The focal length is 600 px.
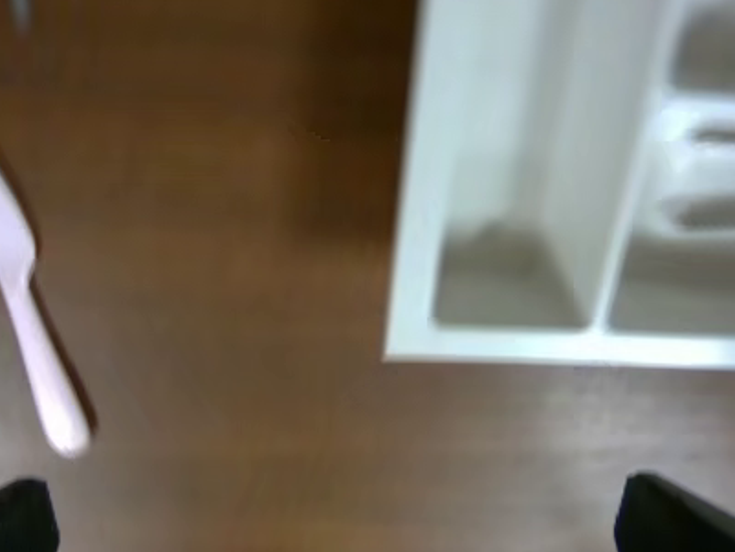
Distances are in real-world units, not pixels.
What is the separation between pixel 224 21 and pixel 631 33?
0.544ft

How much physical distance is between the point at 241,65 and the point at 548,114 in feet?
0.462

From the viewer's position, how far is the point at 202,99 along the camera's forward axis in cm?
26.0

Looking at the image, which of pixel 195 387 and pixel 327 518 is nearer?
pixel 195 387

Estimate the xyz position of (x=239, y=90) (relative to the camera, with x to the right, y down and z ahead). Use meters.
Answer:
(-0.056, -0.081, 0.261)

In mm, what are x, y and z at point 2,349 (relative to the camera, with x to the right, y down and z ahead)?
(-180, 36, 283)

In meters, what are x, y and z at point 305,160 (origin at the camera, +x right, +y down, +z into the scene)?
(-0.029, -0.053, 0.273)

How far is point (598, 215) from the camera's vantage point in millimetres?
266

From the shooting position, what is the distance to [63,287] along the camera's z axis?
0.277 metres

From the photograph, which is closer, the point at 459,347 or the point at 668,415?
the point at 459,347

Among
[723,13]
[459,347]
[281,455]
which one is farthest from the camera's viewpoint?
[281,455]

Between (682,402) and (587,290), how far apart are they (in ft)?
0.415

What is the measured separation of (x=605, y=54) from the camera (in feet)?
0.845

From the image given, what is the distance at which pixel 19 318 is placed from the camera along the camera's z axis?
0.278 metres

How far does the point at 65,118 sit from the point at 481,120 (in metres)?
0.185

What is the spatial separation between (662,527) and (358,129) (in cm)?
21.9

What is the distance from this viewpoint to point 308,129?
0.885ft

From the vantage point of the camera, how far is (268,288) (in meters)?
0.290

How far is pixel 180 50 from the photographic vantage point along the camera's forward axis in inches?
9.97

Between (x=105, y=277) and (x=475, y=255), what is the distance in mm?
179

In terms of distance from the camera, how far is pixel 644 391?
335 millimetres

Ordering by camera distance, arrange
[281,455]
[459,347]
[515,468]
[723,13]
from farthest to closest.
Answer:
[515,468]
[281,455]
[723,13]
[459,347]

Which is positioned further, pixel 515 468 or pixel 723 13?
pixel 515 468
